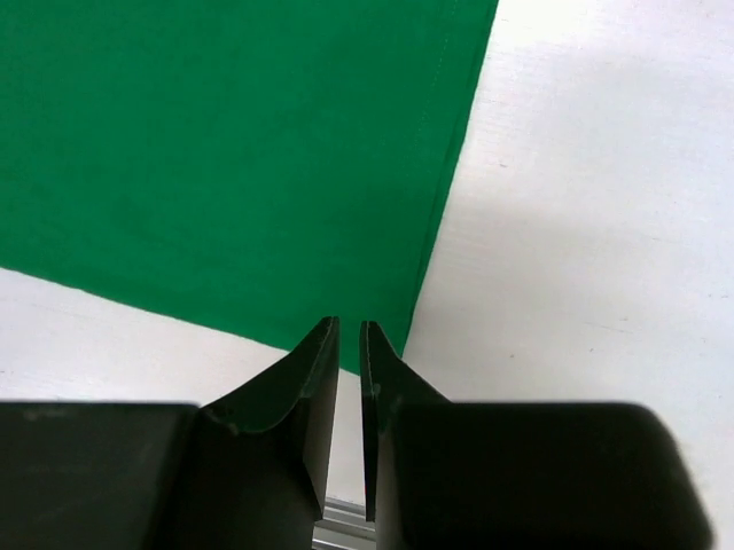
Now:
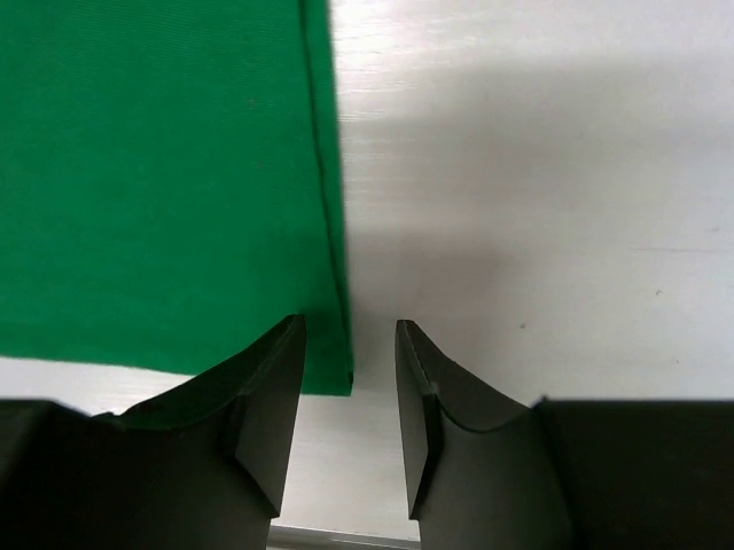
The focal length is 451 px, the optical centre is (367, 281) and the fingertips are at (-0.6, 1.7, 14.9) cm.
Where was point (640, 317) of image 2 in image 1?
[579, 362]
